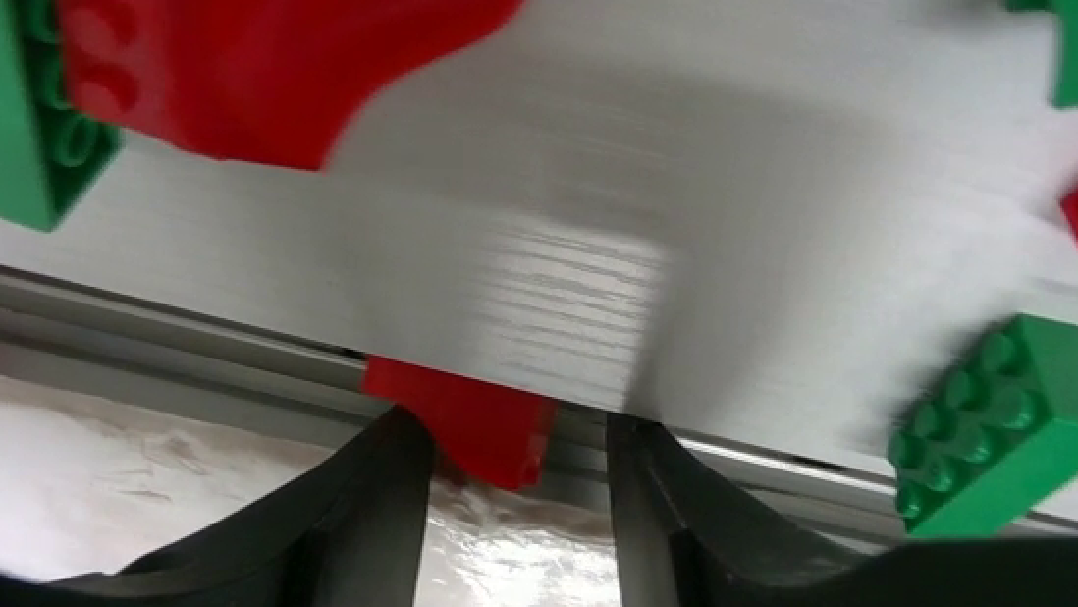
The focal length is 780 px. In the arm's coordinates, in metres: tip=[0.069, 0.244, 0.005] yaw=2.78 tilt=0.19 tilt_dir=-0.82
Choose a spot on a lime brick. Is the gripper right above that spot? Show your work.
Lime brick: at (1027, 411)
Going straight down, the gripper lands at: (518, 408)
Gap right in the image ~ 0.066 m
Gap up in the image ~ 0.049 m
Image right, in the arm's axes = (cos(yaw), sin(yaw)) = (cos(2.78), sin(2.78)) = (-0.935, 0.354)
Image up, in the arm's axes = (-sin(yaw), cos(yaw)) = (-0.354, -0.935)
Move = gap right * image right + gap up * image up = 0.066 * (-0.935, 0.354) + 0.049 * (-0.354, -0.935) = (-0.079, -0.022) m
New position = tip + move = (0.069, 0.244) + (-0.079, -0.022) = (-0.010, 0.222) m
Length of the move = sqrt((-0.079)**2 + (-0.022)**2) = 0.082 m
Lined up (within 0.02 m)? 0.082 >= 0.02, so no
